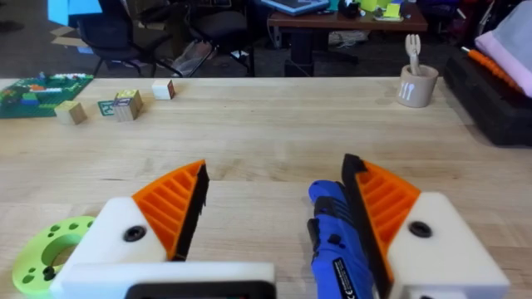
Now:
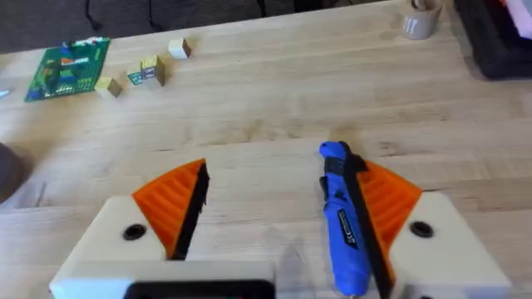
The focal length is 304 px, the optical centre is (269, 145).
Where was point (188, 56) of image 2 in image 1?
[171, 98]
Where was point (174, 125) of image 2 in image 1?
[135, 156]
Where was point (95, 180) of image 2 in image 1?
[5, 205]
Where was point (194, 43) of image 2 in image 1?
[181, 89]
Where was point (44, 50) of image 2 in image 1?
[18, 79]
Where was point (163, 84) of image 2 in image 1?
[135, 117]
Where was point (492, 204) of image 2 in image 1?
out of view
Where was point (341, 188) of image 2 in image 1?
[337, 232]
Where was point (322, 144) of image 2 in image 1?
[313, 184]
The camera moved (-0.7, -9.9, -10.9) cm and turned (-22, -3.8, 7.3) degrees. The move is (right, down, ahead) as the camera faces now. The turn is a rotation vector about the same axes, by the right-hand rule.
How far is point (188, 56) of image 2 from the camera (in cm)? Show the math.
Match in image 1: (171, 98)
Lens distortion: small
With the camera's turn undone = (171, 98) rotated by (22, 3.8, -7.3) degrees = (167, -19)
Parallax in y = -19 - 56 = -75 px
Pixels from centre = -19 - 145 = -164 px
Depth = (focal length · move down - pixels from centre · move ahead) / parallax = (304 · (-9.9) - (-164) · (-10.9)) / (-75) = (-3009.6 - 1787.6) / (-75) = -4797.2 / (-75) = 64.0 cm
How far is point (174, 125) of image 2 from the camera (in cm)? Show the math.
Match in image 1: (135, 156)
Lens distortion: small
With the camera's turn undone = (135, 156) rotated by (22, 3.8, -7.3) degrees = (147, 53)
Parallax in y = 53 - 125 = -72 px
Pixels from centre = 53 - 145 = -92 px
Depth = (focal length · move down - pixels from centre · move ahead) / parallax = (304 · (-9.9) - (-92) · (-10.9)) / (-72) = (-3009.6 - 1002.8) / (-72) = -4012.4 / (-72) = 55.7 cm
